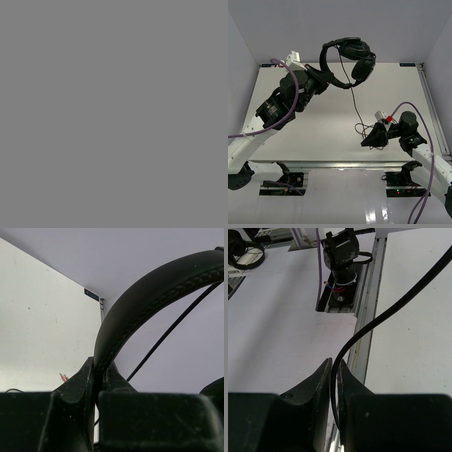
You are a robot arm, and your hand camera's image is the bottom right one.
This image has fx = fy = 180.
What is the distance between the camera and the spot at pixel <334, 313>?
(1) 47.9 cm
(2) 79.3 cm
(1) 47.9 cm
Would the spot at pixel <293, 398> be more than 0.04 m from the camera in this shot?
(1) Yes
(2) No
(1) Yes
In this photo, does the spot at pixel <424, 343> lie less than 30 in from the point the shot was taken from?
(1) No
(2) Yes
(2) Yes
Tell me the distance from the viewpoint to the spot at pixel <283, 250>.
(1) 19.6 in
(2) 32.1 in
(2) 32.1 in
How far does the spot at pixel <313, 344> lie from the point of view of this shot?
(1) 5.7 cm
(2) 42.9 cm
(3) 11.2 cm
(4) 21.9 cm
(2) 42.9 cm
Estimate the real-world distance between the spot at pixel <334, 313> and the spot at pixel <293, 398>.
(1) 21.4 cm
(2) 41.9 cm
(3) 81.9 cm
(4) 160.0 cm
(2) 41.9 cm
